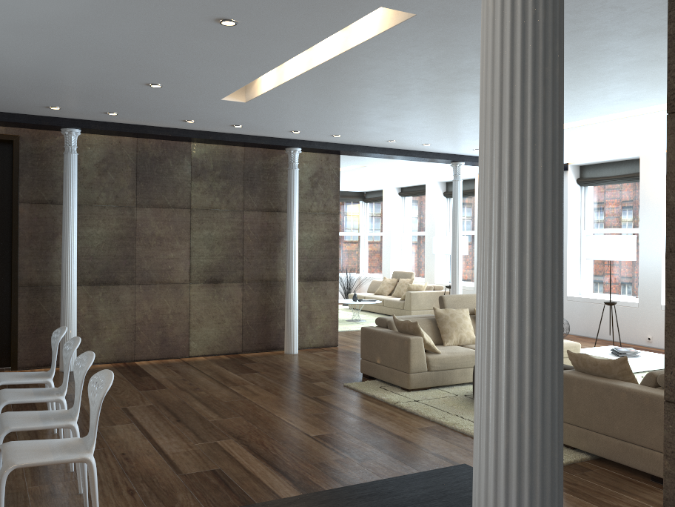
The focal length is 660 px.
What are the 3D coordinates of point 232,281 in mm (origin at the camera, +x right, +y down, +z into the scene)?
(-1467, 385, 9125)

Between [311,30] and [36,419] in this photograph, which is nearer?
[36,419]

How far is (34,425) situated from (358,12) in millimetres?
3204

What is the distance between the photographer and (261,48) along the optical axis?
4.83 m

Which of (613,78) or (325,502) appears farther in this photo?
(613,78)

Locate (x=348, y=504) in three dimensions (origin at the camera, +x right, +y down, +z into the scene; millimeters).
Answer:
(26, 603, 1591)

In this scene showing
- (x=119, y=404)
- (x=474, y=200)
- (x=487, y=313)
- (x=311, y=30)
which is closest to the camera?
(x=487, y=313)

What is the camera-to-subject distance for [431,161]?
34.5 feet

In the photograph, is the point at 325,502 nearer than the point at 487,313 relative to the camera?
No

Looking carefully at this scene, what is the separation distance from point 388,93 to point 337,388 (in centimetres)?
314

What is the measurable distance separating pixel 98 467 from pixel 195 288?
4455mm

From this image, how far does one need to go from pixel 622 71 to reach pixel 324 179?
16.7ft

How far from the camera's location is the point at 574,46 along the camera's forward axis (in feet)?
15.4

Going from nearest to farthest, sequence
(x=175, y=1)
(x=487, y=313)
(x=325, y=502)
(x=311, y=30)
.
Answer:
(x=487, y=313), (x=325, y=502), (x=175, y=1), (x=311, y=30)

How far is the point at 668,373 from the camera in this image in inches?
90.9

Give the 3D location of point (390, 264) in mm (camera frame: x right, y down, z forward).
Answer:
(1342, 289, 16663)

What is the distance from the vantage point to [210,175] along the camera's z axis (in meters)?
8.95

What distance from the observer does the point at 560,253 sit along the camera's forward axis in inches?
50.2

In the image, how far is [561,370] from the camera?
128cm

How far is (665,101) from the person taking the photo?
21.2 ft

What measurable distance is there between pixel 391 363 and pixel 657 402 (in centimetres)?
318

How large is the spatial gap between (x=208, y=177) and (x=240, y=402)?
142 inches

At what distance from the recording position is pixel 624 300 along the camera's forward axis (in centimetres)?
1079
